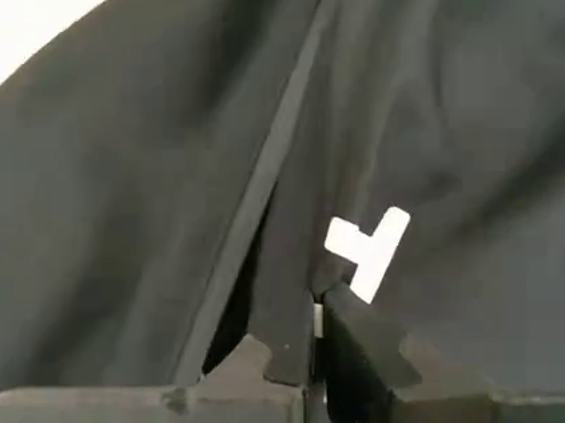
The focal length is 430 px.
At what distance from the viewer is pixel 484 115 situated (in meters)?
0.169

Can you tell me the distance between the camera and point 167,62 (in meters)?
0.153

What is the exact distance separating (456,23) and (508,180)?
63 millimetres

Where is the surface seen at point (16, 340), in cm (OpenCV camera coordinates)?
(-8.7, 4.2, 13.8)

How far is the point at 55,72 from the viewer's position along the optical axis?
15.1cm

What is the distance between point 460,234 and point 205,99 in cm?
10.9

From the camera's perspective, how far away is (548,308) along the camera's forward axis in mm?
176

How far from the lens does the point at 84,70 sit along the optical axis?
0.498 feet

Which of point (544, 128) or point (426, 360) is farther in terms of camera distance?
point (544, 128)

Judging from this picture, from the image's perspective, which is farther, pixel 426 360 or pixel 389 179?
pixel 389 179

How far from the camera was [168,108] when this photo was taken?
0.153 meters

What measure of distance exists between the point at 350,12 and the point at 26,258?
0.139 m

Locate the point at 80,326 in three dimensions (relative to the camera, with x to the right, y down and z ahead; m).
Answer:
(-0.068, 0.039, 0.144)

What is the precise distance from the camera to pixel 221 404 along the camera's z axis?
0.034 metres

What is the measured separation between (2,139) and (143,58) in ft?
0.184

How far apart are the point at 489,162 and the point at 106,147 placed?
0.143 m

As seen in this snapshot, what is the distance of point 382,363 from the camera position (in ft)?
0.210

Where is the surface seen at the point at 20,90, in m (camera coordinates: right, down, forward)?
(-0.091, -0.042, 0.149)

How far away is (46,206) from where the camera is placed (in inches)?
5.64

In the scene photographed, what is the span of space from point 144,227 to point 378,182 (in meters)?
0.085

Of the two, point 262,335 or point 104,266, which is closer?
point 262,335
